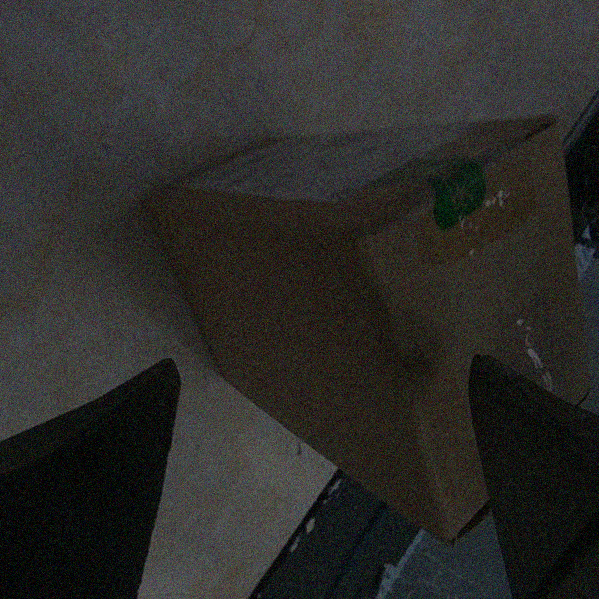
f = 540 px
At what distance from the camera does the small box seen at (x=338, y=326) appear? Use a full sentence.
The photo places the small box seen at (x=338, y=326) at a depth of 6.5 inches.
